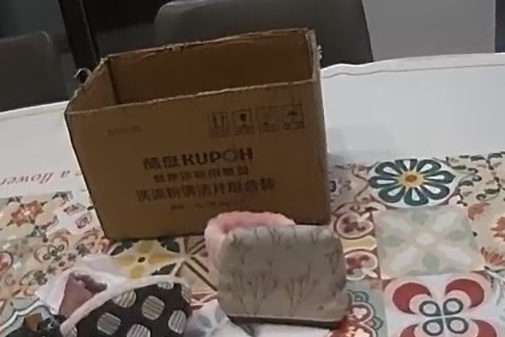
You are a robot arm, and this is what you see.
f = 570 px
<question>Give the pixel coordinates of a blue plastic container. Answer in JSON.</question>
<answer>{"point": null}</answer>
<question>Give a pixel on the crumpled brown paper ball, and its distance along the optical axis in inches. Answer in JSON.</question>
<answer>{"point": null, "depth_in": null}</answer>
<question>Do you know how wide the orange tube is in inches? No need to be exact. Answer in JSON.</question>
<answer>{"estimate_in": null}</answer>
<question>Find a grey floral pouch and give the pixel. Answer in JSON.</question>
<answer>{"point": [279, 276]}</answer>
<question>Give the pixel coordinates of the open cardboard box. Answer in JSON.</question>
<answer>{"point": [207, 143]}</answer>
